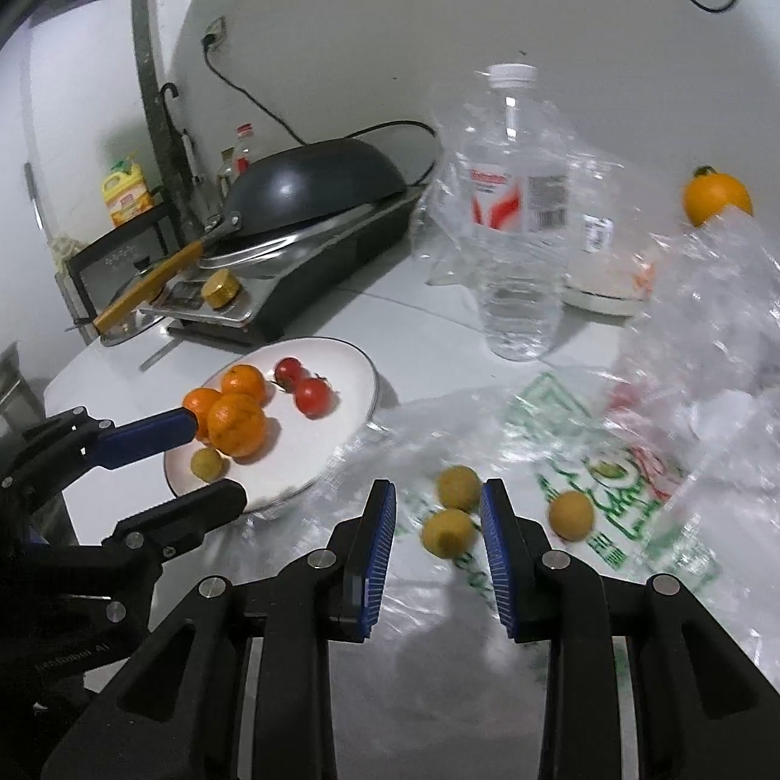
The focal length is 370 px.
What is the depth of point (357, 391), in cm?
26.3
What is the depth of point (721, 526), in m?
0.149
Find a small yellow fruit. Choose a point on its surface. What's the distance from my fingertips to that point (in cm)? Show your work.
Where the fingertips would meet: pixel (440, 493), depth ≈ 12.9 cm
Small yellow fruit: pixel (447, 531), depth ≈ 17.4 cm
Forward = object depth − fingertip depth = 17.4 − 12.9 = 4.5 cm
Right of the fingertips ≈ 0.4 cm
Down from the fingertips ≈ 3.3 cm
Straight-line distance = √(forward² + right² + down²) = √(4.5² + 0.4² + 3.3²) = 5.6 cm
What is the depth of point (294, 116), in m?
0.581
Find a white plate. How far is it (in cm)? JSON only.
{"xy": [300, 450], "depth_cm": 24.5}
